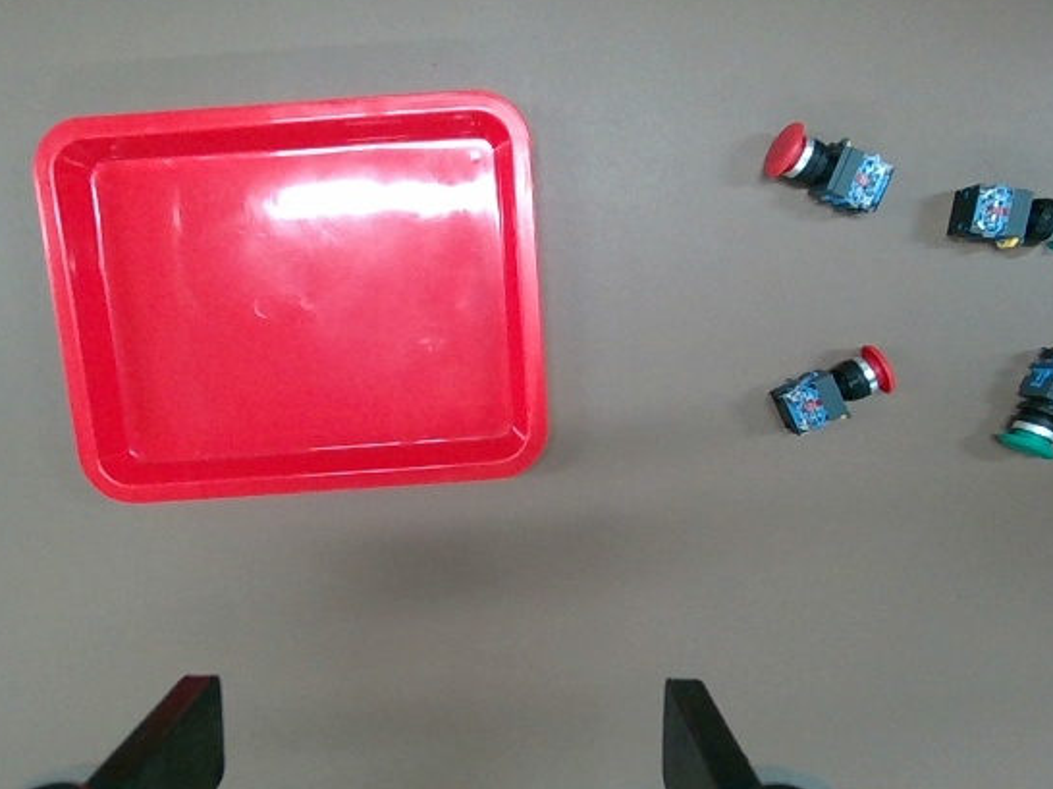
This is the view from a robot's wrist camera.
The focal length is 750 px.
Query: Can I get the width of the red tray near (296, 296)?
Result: approximately 33.2 cm
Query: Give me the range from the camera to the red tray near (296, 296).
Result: approximately 53.6 cm
